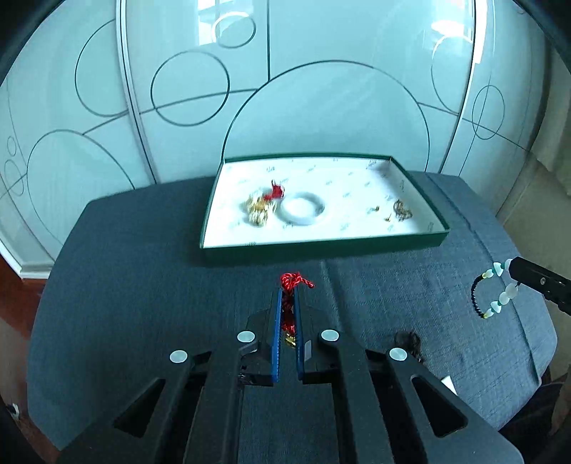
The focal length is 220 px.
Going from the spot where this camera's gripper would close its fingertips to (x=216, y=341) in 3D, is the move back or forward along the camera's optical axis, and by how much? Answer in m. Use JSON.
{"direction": "forward", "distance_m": 0.060}

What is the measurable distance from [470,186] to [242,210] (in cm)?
79.0

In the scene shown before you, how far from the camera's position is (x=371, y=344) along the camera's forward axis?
0.188 metres

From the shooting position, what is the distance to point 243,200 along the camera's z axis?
331mm

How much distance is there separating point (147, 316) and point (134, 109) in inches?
14.39

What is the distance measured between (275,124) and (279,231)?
0.717 ft

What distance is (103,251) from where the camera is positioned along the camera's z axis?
260 mm

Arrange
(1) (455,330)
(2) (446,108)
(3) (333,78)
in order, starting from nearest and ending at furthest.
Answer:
(1) (455,330) → (3) (333,78) → (2) (446,108)

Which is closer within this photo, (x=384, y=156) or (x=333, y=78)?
(x=333, y=78)

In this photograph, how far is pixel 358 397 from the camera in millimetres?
48

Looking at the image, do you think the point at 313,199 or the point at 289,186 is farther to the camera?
the point at 289,186

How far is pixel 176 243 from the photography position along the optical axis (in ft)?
0.901

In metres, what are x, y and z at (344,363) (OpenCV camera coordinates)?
(0.019, 0.041, 0.063)

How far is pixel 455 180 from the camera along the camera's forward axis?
1.394 feet

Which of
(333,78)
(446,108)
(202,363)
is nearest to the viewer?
(202,363)

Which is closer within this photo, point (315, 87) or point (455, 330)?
point (455, 330)

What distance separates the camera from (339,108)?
354 mm

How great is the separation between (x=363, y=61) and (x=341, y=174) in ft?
0.753

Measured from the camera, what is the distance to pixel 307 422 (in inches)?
5.48

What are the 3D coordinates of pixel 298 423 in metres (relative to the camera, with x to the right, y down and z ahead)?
(0.009, 0.159, 0.138)

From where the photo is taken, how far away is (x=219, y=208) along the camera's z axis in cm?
31.4

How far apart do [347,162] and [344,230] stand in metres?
0.170

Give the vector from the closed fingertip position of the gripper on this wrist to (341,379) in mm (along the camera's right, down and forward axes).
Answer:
(17, 9, -74)

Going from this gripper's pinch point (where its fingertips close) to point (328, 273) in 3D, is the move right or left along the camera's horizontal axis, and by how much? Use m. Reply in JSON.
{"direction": "right", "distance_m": 0.046}

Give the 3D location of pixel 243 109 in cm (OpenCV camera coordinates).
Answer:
(-8.1, -23.2, 33.8)

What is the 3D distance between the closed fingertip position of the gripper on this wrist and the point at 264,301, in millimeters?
100

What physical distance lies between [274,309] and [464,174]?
2.537 feet
